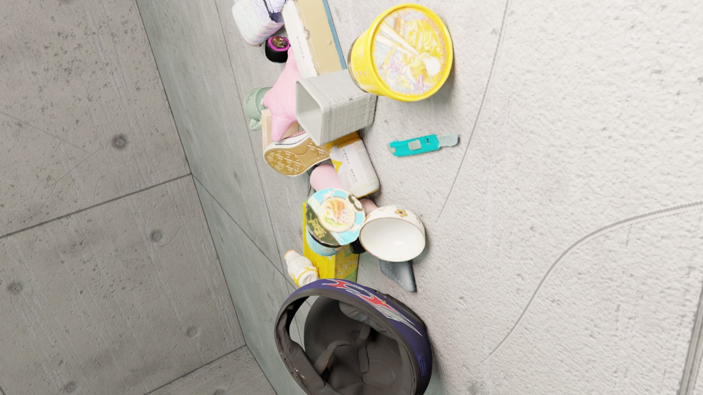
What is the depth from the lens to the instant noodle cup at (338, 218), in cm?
94.4
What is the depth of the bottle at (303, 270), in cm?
125.8
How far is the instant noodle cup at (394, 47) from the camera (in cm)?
67.6
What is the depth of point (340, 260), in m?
1.179
